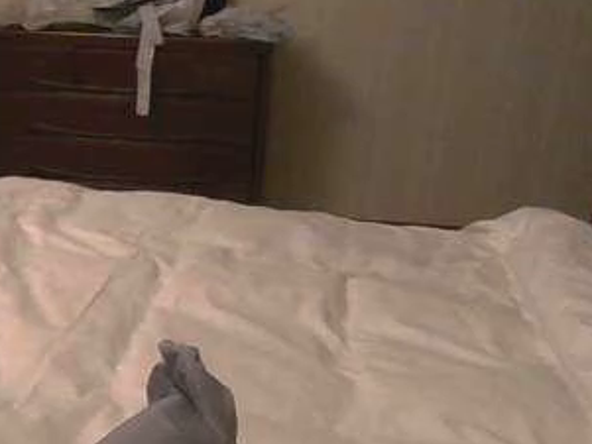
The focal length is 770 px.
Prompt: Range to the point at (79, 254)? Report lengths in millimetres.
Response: 1284

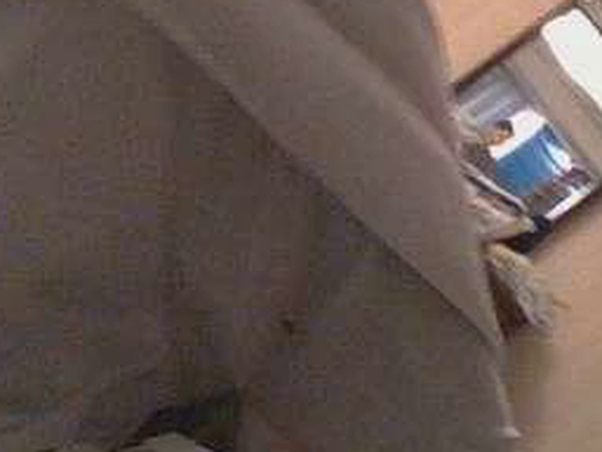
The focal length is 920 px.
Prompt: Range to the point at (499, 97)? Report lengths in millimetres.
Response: 3610

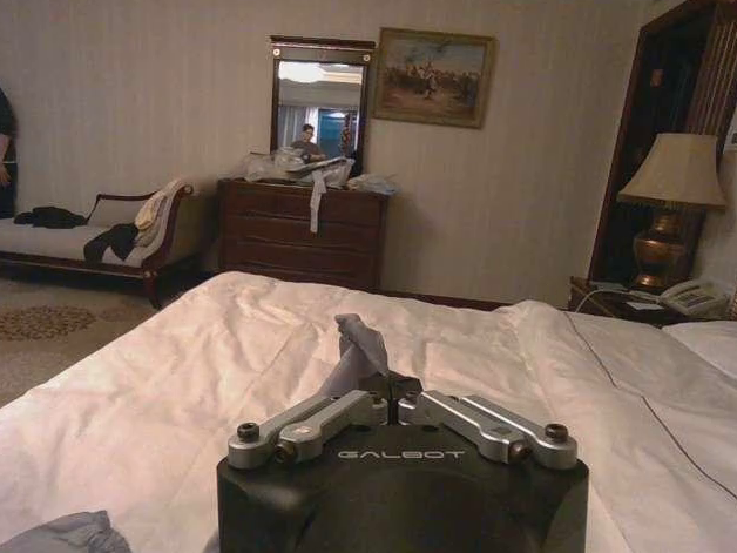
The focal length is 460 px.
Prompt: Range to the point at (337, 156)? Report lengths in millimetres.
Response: 3511

